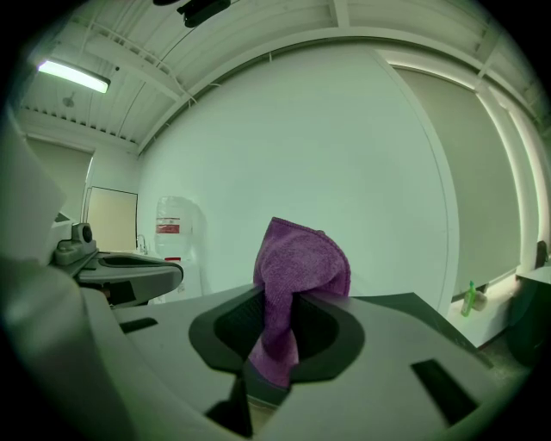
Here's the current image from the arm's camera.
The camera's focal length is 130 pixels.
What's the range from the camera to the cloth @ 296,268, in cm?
Around 9.2 cm.

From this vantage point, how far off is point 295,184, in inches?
Estimated at 25.3 in.

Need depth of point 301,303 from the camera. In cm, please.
Around 8.3 cm.

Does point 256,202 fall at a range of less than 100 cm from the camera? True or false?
True

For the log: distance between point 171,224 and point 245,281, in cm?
Best guess: 62.5 cm.

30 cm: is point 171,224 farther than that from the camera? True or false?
True

